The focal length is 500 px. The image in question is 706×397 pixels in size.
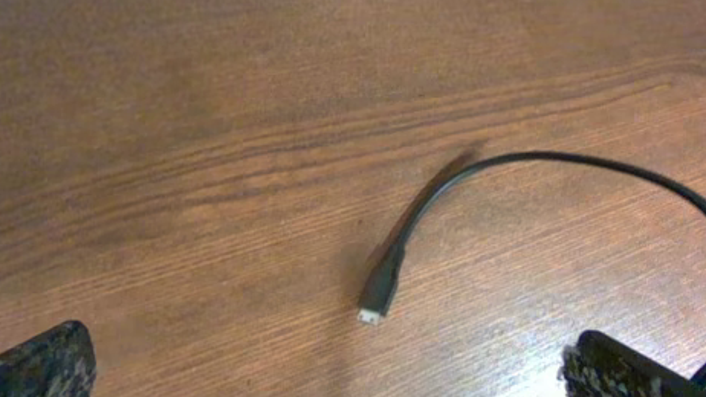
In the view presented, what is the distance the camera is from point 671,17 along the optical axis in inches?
16.59

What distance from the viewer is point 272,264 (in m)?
0.255

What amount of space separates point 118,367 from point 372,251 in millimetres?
135

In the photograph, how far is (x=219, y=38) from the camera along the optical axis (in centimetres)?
28.4

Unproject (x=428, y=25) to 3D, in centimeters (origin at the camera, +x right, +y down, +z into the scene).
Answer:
(5.2, -11.9, 33.6)

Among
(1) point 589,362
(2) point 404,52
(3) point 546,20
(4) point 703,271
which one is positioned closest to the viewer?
(1) point 589,362

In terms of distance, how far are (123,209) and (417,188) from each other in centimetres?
16.0

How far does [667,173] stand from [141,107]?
0.355 m

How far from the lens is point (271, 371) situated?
239 millimetres

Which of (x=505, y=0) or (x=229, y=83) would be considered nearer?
(x=229, y=83)

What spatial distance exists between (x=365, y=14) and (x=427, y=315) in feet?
0.635

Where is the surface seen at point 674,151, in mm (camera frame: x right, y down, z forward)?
(238, -35, 369)

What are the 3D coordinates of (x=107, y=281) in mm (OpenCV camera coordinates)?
(-114, 39, 229)

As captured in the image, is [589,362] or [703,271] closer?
[589,362]

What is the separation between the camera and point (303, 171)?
0.903 feet

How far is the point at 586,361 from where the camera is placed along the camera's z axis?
9.5cm

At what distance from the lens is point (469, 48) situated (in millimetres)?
340

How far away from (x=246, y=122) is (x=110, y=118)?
7.0 centimetres

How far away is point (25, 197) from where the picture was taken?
22.8 centimetres

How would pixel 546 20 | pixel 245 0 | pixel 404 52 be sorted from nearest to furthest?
pixel 245 0
pixel 404 52
pixel 546 20

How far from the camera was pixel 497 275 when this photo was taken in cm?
29.2

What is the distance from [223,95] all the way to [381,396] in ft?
0.591
